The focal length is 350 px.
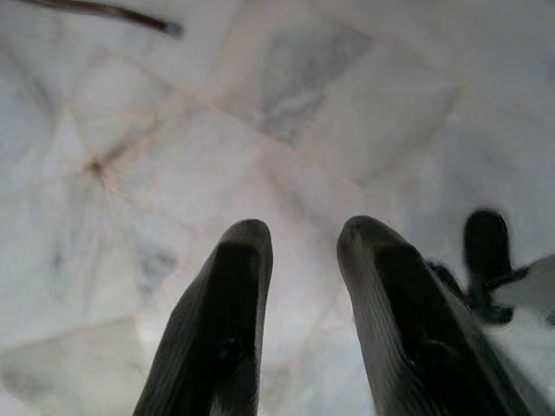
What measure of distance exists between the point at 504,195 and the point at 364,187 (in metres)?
0.239

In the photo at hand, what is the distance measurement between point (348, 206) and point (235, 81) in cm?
32.7

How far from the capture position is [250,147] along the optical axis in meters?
0.686

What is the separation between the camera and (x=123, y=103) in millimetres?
761

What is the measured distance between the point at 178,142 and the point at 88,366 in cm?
53.2

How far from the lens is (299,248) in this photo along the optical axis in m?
0.669

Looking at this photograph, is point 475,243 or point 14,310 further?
point 14,310

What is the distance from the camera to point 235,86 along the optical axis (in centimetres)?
69.3

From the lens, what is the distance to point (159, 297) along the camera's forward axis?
0.723 metres

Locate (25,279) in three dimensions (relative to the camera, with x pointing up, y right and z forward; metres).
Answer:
(-0.164, -0.577, 0.796)

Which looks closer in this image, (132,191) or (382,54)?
(382,54)

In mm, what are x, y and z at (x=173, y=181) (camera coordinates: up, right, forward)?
(52, -216, 714)

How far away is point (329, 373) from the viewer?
2.161 feet

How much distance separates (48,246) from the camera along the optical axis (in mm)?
781

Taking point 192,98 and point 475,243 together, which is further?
point 192,98

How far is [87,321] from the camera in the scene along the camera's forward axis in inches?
30.11

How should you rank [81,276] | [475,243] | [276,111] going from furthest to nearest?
[81,276] > [276,111] > [475,243]

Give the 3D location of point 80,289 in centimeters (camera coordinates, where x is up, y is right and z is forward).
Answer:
(-17.8, -43.4, 76.4)

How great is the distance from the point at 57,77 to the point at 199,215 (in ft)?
1.592

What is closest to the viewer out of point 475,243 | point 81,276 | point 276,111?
point 475,243

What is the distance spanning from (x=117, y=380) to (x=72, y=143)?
0.531 metres

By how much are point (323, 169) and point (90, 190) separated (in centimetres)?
50.1

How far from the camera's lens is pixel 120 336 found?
0.747m
